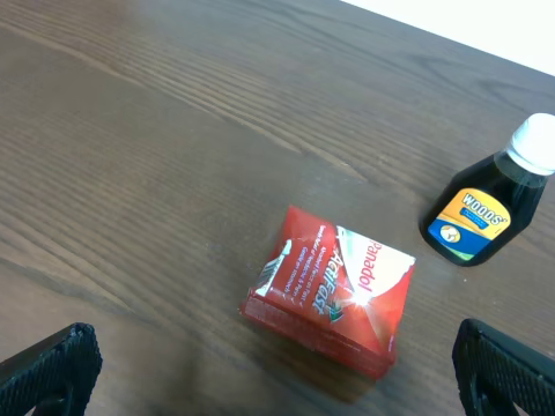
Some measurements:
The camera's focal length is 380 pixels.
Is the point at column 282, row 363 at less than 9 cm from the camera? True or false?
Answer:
false
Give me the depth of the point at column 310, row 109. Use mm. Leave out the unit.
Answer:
365
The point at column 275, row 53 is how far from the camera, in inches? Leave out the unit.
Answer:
16.5
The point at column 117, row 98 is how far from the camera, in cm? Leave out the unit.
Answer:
32.6
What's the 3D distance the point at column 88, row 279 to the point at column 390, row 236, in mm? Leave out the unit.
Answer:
207
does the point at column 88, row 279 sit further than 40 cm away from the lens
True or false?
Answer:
false
